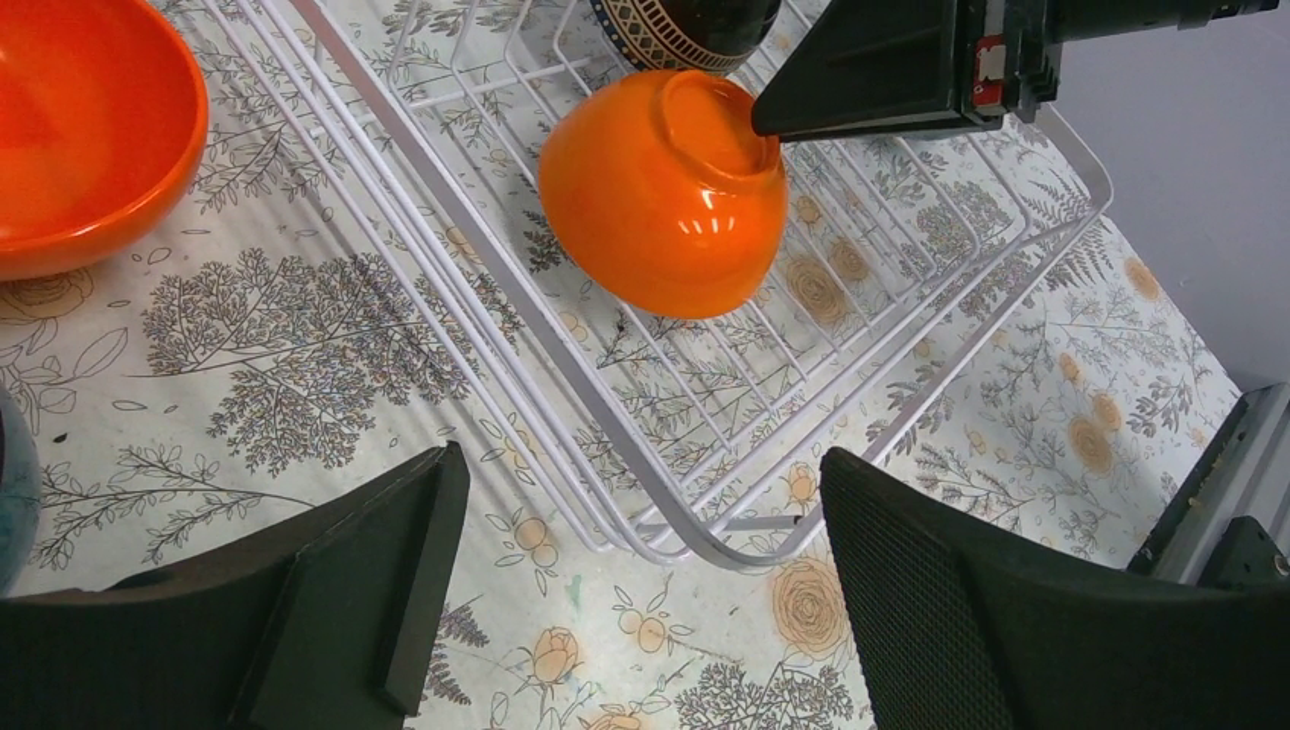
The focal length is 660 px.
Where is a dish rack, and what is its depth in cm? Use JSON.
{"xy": [803, 353], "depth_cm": 34.6}
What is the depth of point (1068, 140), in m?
0.319
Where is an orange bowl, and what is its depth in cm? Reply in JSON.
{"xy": [660, 175], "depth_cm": 24.5}
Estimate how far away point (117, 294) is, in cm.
22.1
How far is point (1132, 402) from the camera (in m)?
0.462
